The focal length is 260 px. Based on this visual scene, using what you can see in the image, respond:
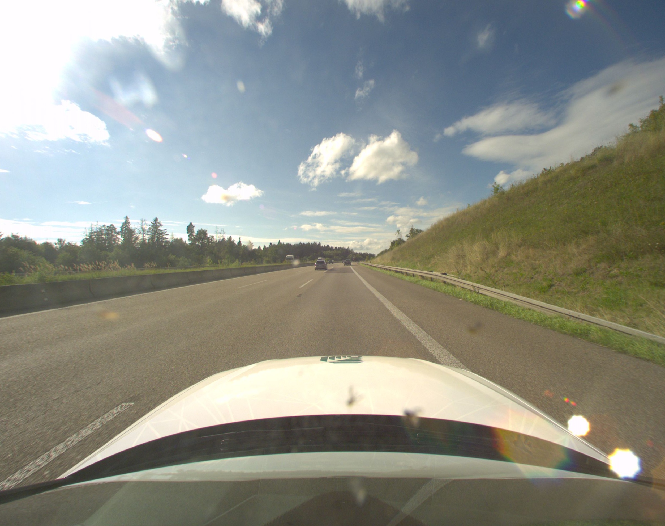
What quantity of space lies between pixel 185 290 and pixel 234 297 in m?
4.74

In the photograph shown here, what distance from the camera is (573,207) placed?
1458 cm

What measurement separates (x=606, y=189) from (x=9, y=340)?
23.2m

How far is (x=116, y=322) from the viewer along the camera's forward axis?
266 inches

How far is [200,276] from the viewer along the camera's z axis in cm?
2001

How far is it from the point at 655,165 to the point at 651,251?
914cm

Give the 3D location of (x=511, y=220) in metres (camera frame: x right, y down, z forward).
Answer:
(14.01, -3.24, 19.76)

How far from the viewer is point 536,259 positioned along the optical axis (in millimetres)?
11875

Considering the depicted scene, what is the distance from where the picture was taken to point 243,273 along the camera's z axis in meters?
28.0

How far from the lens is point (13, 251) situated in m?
50.8

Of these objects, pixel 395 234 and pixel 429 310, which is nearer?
pixel 429 310

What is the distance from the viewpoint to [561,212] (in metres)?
14.9

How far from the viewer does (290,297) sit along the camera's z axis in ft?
35.1

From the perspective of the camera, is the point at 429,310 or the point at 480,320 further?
the point at 429,310

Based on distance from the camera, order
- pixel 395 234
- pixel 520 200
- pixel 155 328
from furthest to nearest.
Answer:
1. pixel 395 234
2. pixel 520 200
3. pixel 155 328

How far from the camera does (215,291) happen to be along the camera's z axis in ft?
43.8

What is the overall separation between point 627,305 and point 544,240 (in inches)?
270

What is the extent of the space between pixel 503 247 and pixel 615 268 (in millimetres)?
6738

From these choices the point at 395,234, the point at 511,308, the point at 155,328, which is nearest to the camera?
the point at 155,328

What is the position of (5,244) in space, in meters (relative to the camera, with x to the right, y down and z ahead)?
(-65.13, -3.68, 52.62)

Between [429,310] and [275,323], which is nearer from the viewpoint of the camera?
[275,323]

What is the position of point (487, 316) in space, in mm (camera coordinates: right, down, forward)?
(4007, 1374, 6627)

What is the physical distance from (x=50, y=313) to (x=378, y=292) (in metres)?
11.5
